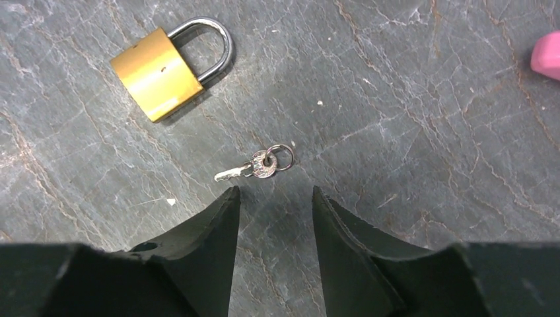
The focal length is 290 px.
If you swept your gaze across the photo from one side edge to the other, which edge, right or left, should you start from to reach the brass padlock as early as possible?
left
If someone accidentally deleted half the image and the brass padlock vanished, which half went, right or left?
left
